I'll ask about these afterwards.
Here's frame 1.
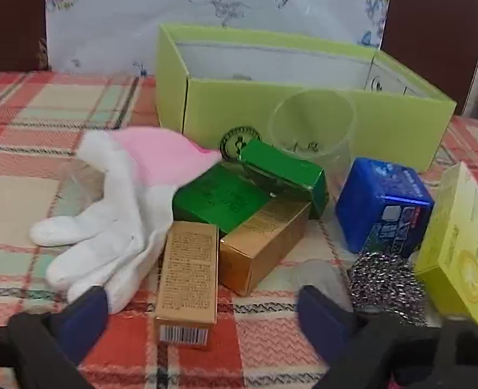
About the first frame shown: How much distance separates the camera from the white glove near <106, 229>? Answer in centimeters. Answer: 24.0 centimetres
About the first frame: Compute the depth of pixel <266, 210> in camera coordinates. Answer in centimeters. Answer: 26.2 centimetres
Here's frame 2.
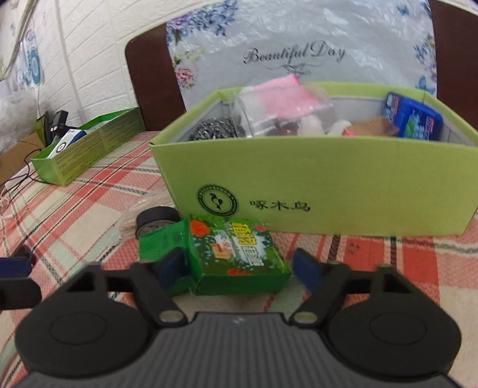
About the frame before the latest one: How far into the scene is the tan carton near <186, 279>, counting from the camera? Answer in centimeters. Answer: 20.8 centimetres
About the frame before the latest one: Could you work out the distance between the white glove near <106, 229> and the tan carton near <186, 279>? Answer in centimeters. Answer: 6.8 centimetres
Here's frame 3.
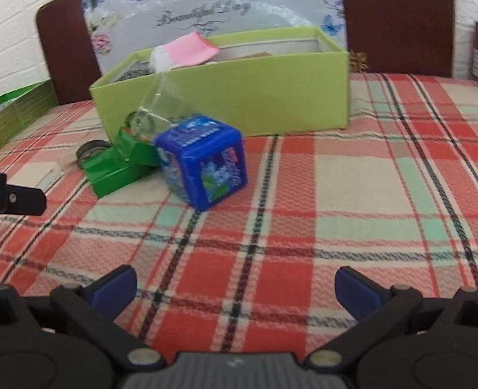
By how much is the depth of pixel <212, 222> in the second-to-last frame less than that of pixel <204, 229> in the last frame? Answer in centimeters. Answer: 8.5 centimetres
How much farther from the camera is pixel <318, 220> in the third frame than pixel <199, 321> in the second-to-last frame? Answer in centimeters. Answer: 16.4 centimetres
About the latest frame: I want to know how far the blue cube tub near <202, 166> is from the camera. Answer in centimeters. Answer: 22.3 centimetres
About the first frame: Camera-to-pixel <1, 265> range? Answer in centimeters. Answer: 21.4 centimetres
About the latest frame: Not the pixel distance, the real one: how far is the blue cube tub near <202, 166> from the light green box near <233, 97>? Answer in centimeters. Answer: 11.4 centimetres
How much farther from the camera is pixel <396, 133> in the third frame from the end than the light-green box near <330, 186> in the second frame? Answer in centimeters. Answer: 21.2 centimetres
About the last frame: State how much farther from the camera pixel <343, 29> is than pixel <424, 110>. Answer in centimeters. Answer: 10.9 centimetres
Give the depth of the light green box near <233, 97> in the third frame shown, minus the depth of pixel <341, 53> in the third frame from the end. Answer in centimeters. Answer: -15.7 centimetres
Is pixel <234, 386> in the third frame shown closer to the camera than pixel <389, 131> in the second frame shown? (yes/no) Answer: yes
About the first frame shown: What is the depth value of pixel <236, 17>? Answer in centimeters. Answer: 49.8 centimetres
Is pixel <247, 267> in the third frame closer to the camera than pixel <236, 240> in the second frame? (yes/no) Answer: no
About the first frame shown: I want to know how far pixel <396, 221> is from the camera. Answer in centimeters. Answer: 26.4 centimetres
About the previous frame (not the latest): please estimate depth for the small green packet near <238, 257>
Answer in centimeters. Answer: 12.2 centimetres
